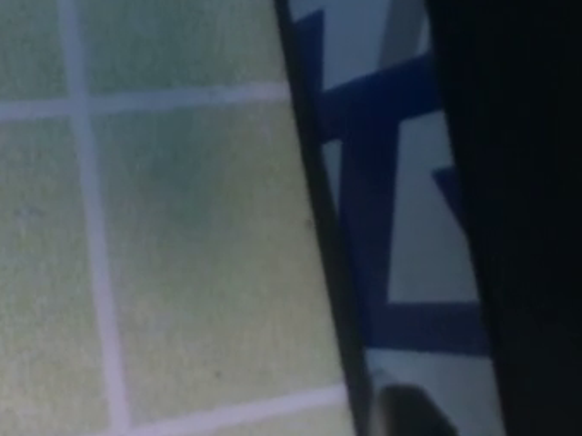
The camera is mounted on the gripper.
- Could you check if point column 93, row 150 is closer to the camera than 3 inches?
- No.
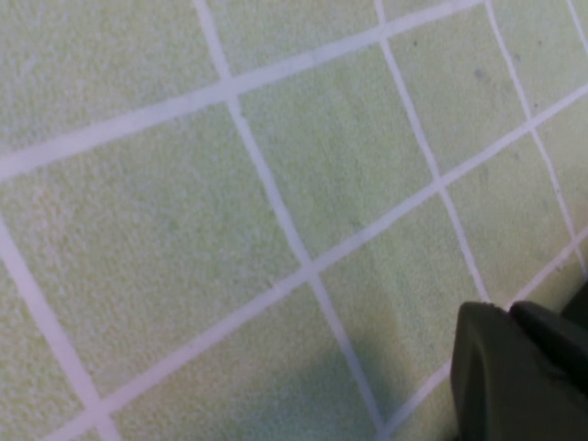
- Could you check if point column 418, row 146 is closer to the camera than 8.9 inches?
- Yes.
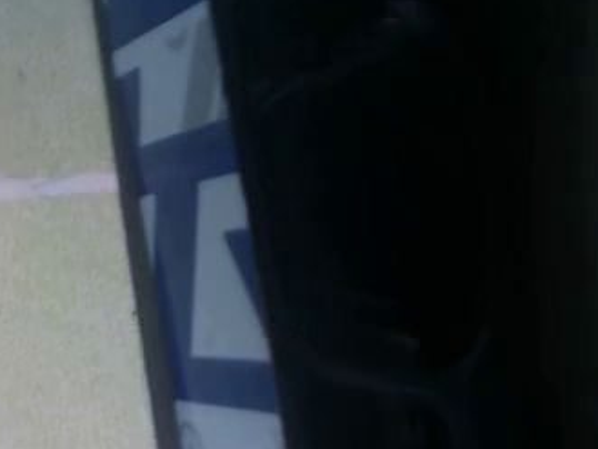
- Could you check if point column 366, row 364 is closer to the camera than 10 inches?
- Yes.
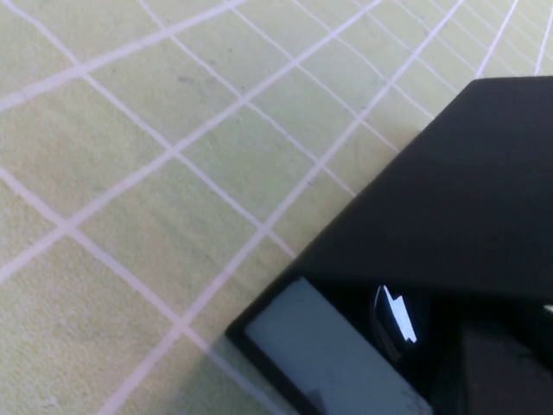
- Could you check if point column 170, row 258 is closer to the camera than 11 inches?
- Yes.
